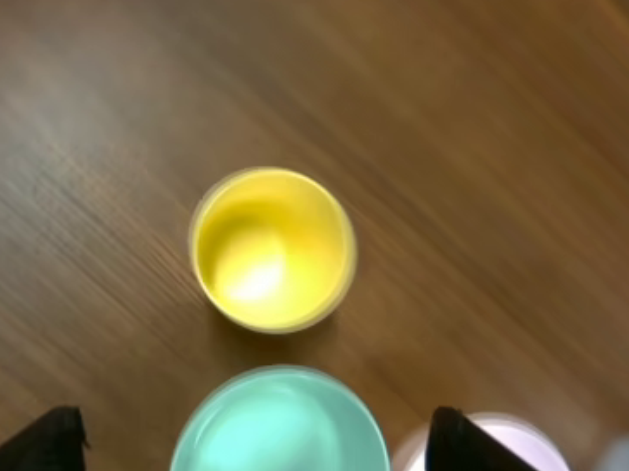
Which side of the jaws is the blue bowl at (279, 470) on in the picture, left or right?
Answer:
right
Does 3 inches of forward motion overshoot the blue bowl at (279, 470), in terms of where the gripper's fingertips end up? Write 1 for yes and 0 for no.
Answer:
0
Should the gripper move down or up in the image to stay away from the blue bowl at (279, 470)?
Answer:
up
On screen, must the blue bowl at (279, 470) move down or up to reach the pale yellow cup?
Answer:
up
